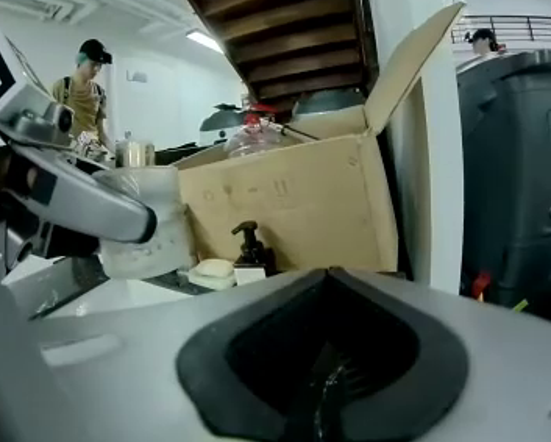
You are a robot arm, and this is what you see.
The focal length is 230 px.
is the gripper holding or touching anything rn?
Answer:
Nothing clearly held
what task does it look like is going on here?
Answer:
Unclear, maybe packing or unpacking items
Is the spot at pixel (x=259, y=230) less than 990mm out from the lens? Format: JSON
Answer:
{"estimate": true}
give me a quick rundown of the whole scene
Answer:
An open cardboard box with assorted items sticking out sits in the middle, with a dark pump bottle and a whitish container near it. A person in a dark cap stands at the left, and a large dark bin is on the right. Wooden stairs are visible overhead, and part of a grey robot arm shows on the left.
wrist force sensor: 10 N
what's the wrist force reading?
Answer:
10 N
